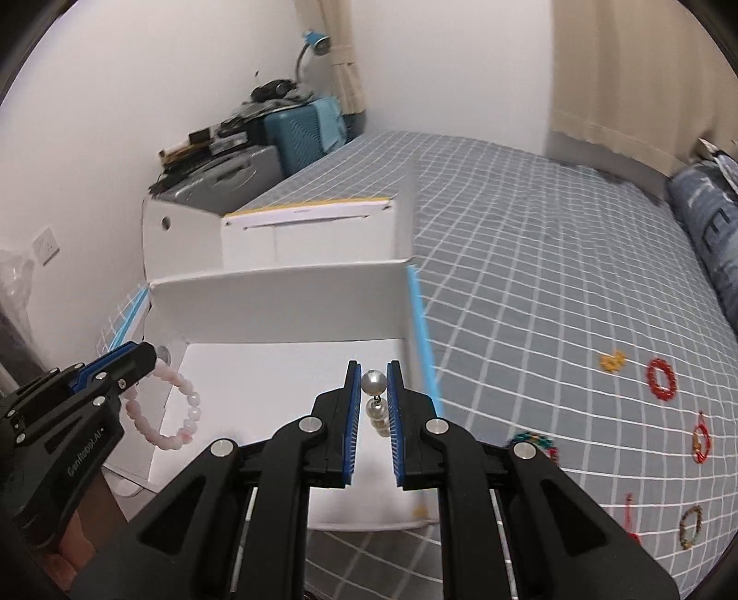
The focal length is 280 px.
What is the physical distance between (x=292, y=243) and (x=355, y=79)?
39.24 inches

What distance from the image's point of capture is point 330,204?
49.4 centimetres

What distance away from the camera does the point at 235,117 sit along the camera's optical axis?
2.691ft

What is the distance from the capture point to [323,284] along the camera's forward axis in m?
0.295

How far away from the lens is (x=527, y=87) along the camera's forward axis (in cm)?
74.8

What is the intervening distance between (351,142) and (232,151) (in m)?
0.515

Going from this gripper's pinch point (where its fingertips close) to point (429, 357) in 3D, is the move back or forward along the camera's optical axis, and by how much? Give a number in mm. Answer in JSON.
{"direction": "forward", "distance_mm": 74}

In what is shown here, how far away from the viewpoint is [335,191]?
78.8 centimetres

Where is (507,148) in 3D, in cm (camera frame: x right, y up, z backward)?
(52.4, 61.1, -93.9)

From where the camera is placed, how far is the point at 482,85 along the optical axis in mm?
835

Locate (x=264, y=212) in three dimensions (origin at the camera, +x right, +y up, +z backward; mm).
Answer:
(-213, 167, -493)

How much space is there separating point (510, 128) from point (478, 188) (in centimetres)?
44.9

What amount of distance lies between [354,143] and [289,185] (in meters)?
0.420

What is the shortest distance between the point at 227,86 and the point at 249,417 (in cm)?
118.2

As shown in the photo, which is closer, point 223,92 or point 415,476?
point 415,476

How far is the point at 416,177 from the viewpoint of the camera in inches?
32.92

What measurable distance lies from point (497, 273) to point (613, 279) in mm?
293

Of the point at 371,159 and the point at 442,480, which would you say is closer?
the point at 442,480

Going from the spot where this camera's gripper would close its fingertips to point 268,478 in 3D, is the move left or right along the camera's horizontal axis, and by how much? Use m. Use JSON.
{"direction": "left", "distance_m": 0.026}

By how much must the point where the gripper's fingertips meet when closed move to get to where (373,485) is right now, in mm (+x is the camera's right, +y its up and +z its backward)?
(-4, -142, -103)

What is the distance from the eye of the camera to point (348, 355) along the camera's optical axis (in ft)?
1.132

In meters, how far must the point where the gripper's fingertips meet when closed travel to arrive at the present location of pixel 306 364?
0.230

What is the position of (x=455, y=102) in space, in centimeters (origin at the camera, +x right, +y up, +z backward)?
(32.8, 82.2, -94.1)

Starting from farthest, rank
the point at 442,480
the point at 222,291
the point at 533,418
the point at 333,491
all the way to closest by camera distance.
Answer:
1. the point at 222,291
2. the point at 533,418
3. the point at 333,491
4. the point at 442,480

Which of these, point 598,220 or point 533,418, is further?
point 598,220

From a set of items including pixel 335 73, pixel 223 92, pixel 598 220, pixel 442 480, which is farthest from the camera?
pixel 335 73

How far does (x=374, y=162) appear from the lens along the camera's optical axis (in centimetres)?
93.0
